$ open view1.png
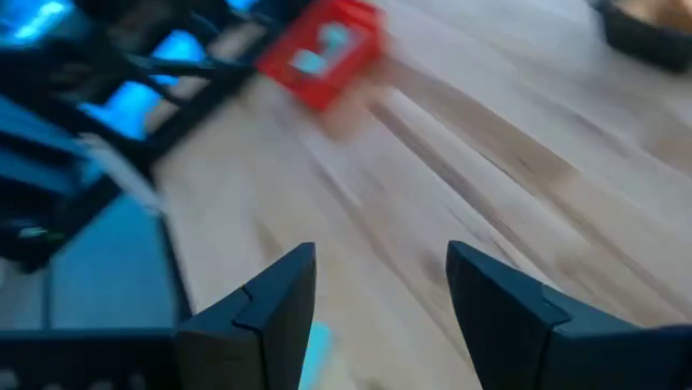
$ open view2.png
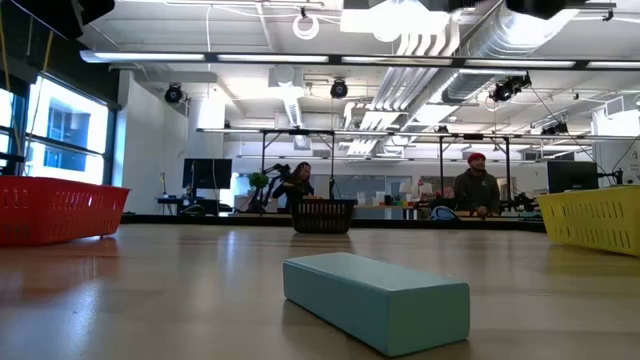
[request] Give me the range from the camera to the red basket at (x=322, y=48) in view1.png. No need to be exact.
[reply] 516 millimetres
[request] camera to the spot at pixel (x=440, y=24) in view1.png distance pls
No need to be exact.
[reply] 460 millimetres
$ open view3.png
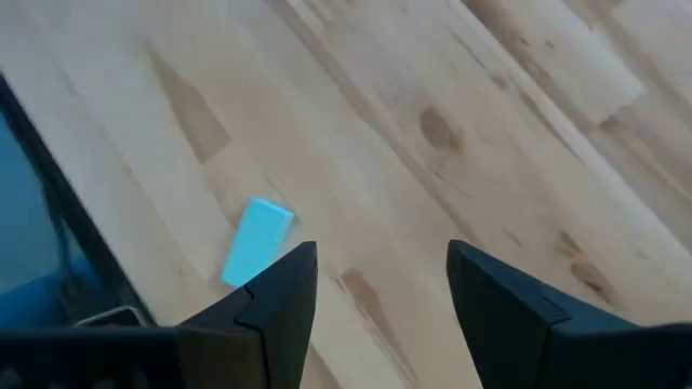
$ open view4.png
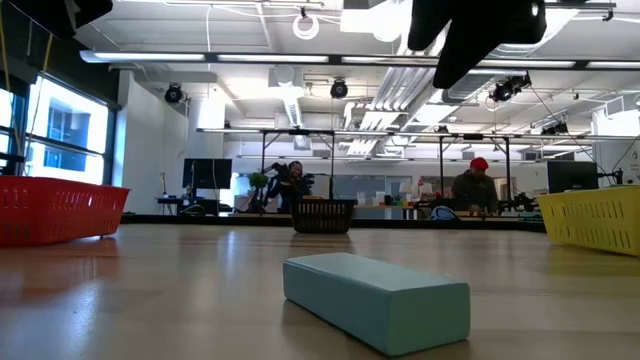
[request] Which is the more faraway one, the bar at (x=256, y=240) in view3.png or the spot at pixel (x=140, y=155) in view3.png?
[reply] The spot at pixel (x=140, y=155) in view3.png
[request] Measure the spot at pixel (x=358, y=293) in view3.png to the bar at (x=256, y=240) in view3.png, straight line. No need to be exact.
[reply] 78 millimetres
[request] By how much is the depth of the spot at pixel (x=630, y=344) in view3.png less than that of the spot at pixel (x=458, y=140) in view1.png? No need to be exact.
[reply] 329 millimetres
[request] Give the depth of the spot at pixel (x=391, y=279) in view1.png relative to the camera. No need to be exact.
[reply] 336 millimetres
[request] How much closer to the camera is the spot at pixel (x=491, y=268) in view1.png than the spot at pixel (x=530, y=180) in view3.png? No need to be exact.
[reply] 136 millimetres
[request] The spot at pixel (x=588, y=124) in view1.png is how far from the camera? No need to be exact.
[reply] 319 millimetres
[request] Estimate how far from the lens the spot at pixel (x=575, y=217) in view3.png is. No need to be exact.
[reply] 214 millimetres
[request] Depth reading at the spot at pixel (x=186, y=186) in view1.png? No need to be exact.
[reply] 542 millimetres
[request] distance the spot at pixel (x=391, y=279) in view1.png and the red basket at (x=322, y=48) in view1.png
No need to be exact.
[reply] 354 millimetres
